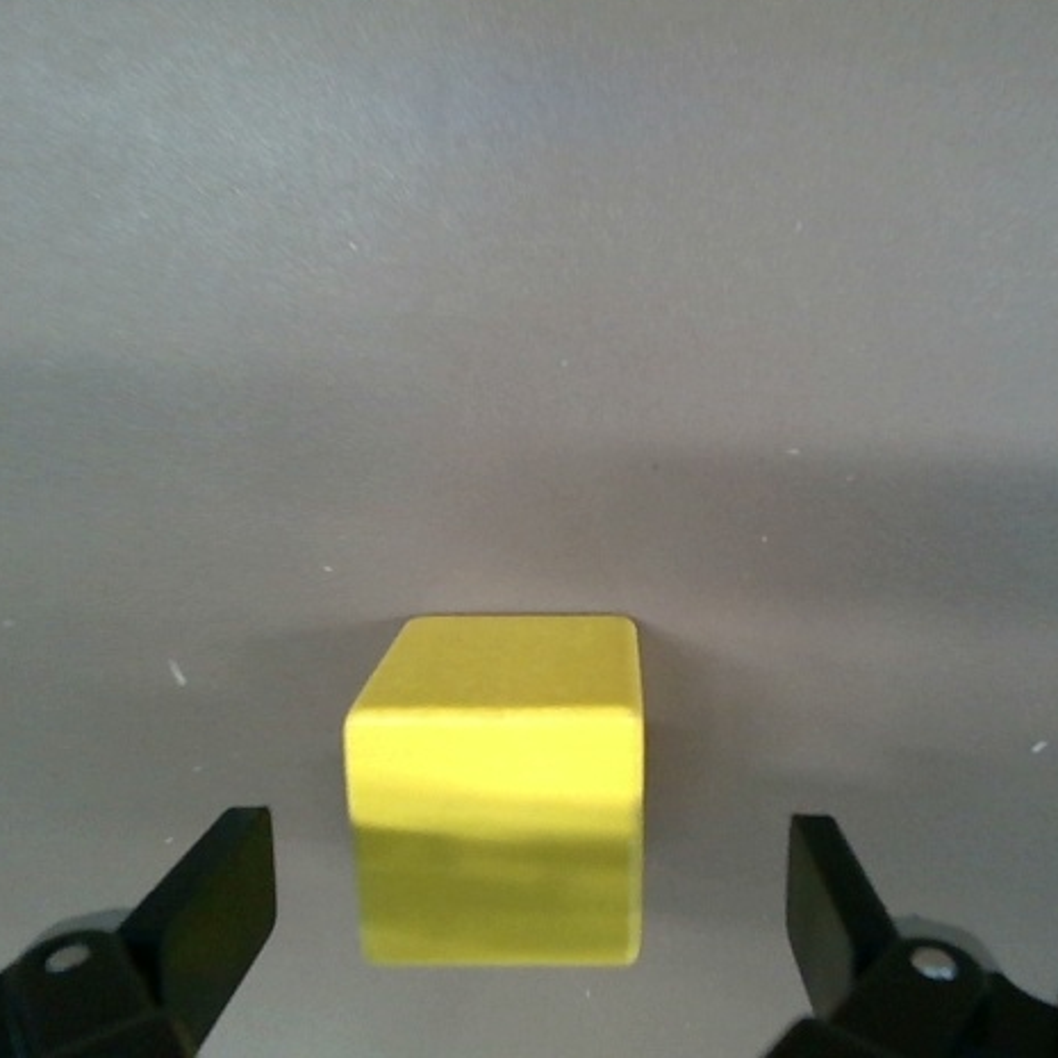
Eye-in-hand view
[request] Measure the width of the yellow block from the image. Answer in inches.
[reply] 2.0 inches
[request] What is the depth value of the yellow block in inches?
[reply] 5.8 inches
